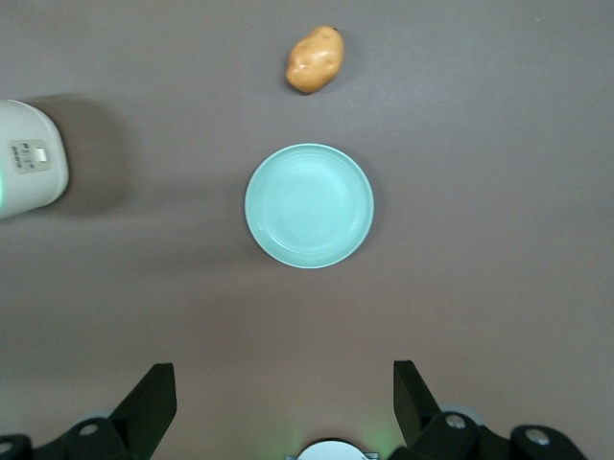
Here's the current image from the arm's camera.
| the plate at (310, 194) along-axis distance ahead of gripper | 44 centimetres. |
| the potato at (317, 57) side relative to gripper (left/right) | Right. |
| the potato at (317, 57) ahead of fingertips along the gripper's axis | 37 centimetres. |
